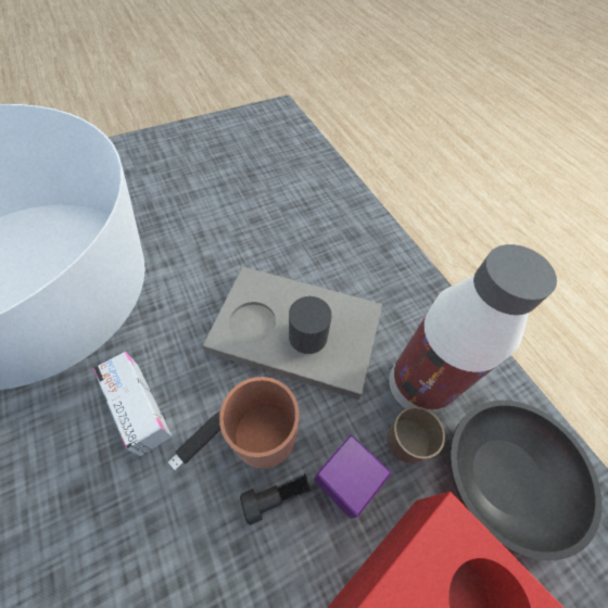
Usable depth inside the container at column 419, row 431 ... 1 in
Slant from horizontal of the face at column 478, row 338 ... 70 deg
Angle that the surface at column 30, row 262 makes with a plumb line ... 90 deg
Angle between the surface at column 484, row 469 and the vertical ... 90 deg
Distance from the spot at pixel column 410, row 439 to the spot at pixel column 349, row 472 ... 2 in
